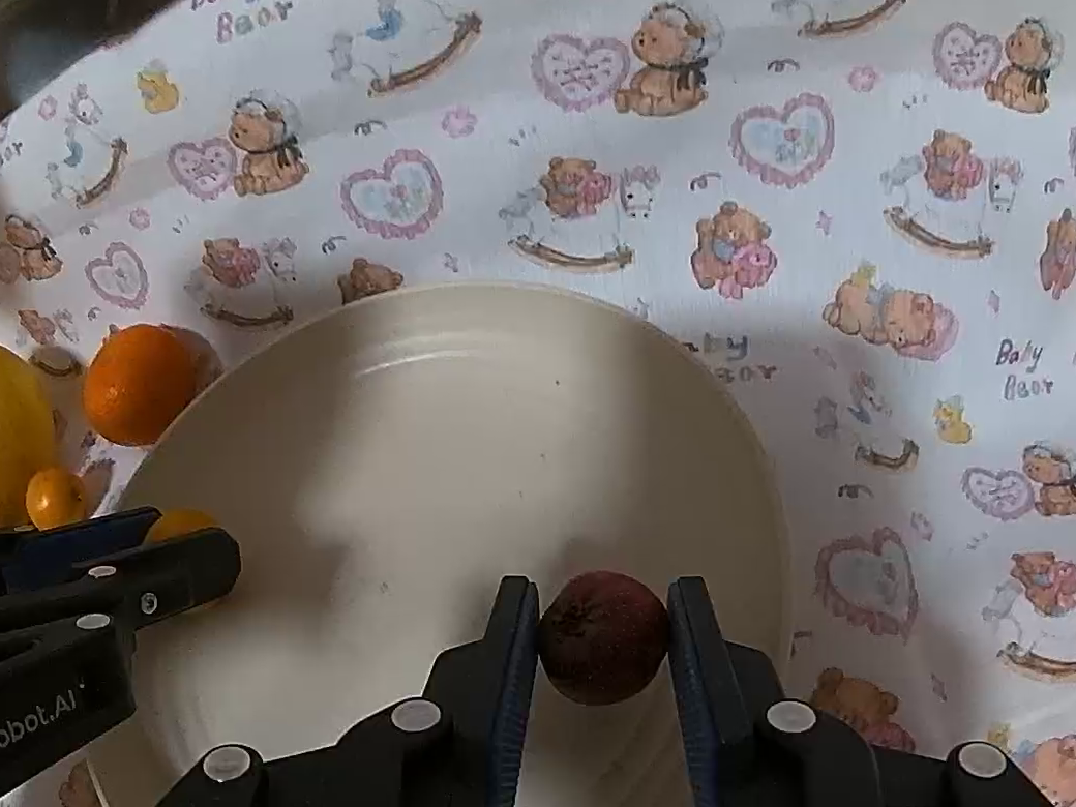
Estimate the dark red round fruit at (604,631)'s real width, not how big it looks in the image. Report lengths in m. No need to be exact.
0.02 metres or so.
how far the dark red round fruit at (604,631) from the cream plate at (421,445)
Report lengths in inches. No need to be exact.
Somewhere around 4 inches.
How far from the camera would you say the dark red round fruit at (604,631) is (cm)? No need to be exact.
About 11 centimetres.
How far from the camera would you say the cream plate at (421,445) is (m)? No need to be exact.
The camera is 0.18 metres from the cream plate at (421,445).
